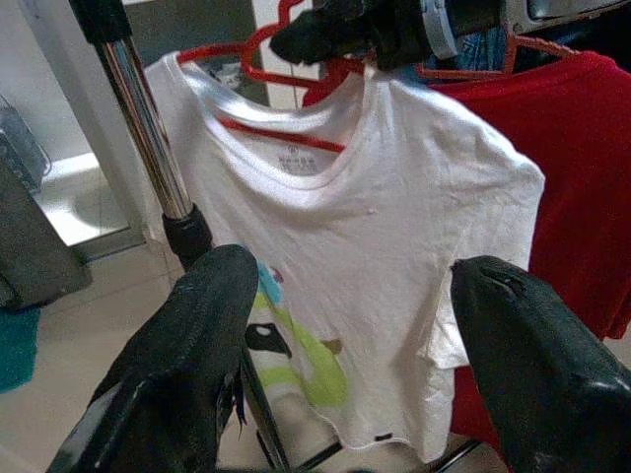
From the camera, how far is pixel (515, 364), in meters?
0.073
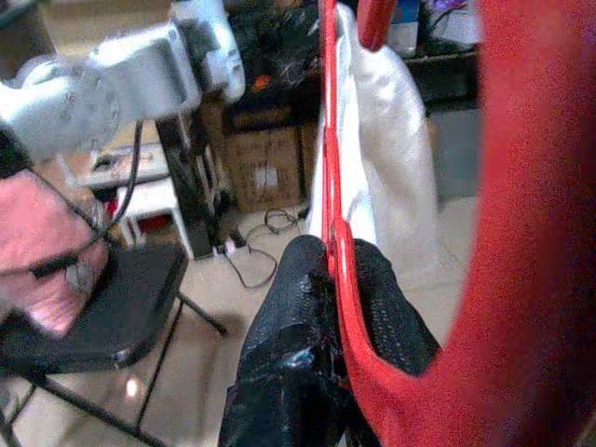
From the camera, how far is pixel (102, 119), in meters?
0.247
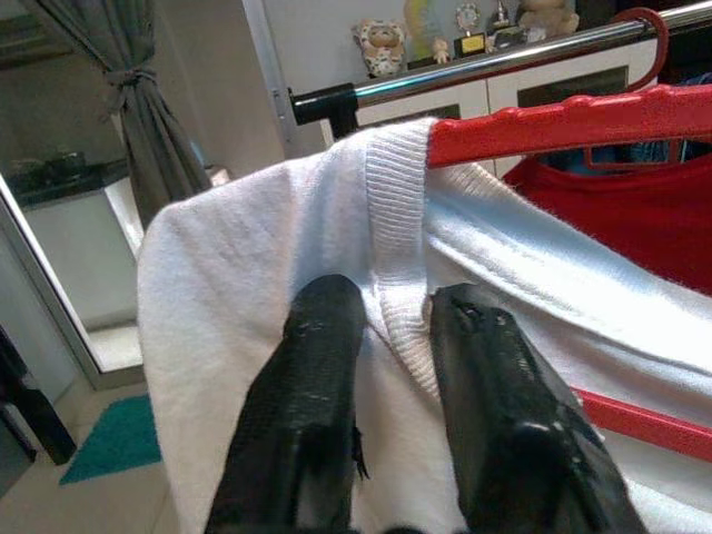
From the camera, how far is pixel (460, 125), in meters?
0.094
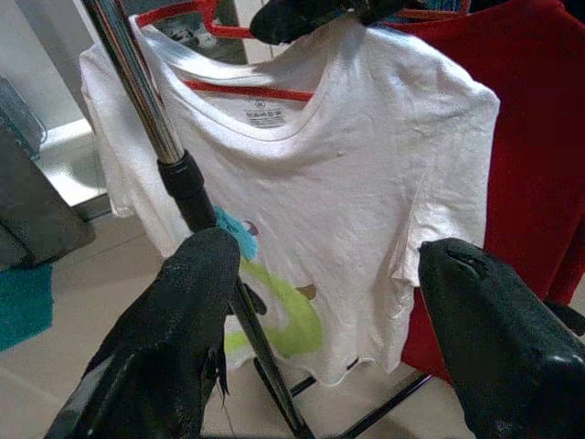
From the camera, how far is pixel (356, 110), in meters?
0.283
